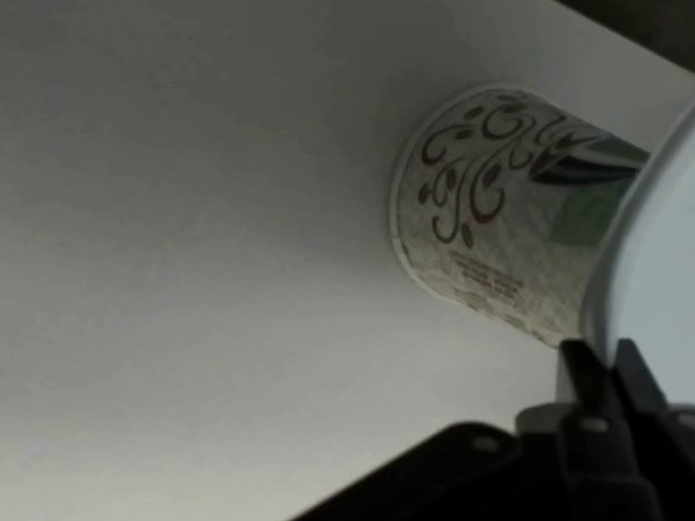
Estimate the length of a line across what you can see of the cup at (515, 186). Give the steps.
True size: about 7.2 cm
Edges: (464, 303), (552, 105)
Size in the image = sqrt((552 - 464)^2 + (303 - 105)^2) = 217 px
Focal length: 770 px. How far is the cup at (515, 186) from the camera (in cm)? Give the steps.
Distance = focal length * true size / size in the image = 770 * 7.2 / 217 = 25.5 cm
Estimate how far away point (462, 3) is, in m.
0.263
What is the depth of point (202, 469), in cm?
28.5
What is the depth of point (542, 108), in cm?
26.3
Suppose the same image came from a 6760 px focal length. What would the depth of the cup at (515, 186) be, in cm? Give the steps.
Distance = focal length * true size / size in the image = 6760 * 7.2 / 217 = 224.3 cm
